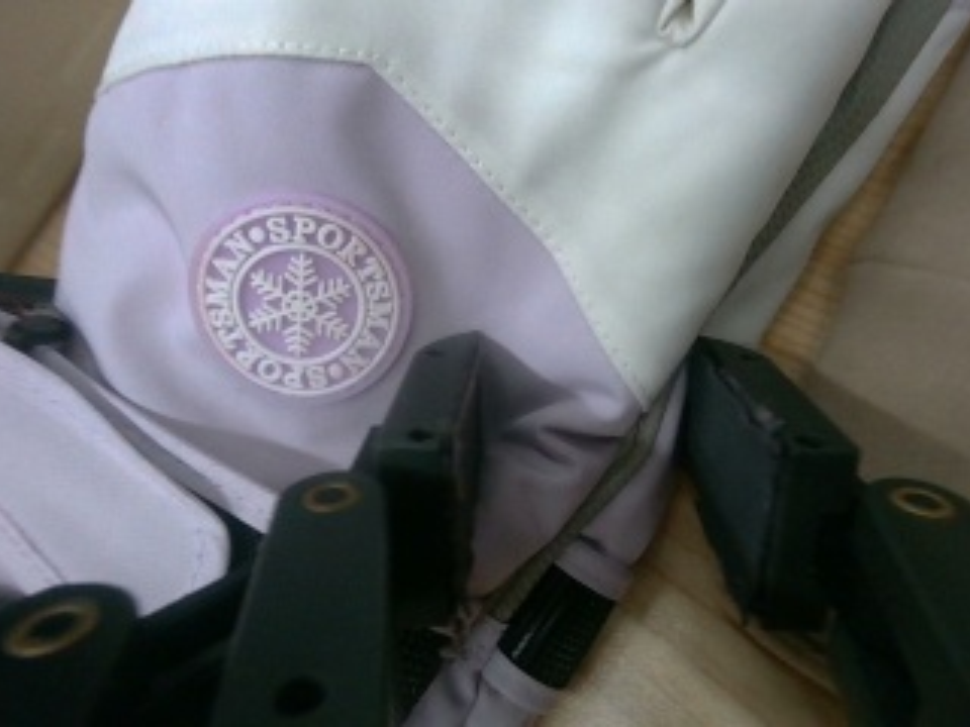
### Am I right that the round snowflake badge is wider than 7 cm? Answer yes or no.
no

